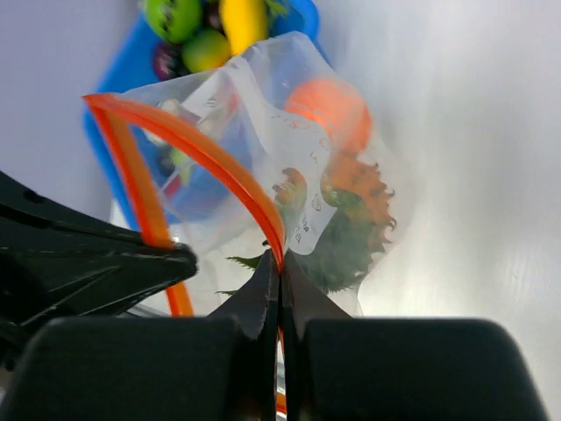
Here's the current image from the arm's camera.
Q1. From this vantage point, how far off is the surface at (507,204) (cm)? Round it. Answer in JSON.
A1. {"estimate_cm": 37}

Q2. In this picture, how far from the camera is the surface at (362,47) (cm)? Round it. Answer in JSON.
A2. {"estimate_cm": 48}

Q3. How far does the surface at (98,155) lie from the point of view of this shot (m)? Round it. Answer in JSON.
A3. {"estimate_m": 0.57}

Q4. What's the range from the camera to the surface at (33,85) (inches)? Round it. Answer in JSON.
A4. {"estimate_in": 25}

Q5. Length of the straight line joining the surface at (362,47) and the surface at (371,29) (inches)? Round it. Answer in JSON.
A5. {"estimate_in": 1}

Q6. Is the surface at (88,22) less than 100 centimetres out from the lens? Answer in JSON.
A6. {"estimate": true}

